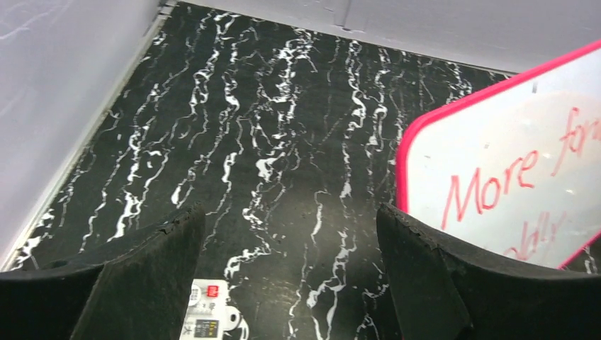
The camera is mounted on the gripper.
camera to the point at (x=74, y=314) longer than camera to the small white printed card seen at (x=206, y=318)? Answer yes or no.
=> No
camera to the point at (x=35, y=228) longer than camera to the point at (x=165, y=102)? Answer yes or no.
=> No
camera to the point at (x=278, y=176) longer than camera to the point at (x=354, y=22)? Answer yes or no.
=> No
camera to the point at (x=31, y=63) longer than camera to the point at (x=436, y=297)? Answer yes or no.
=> Yes
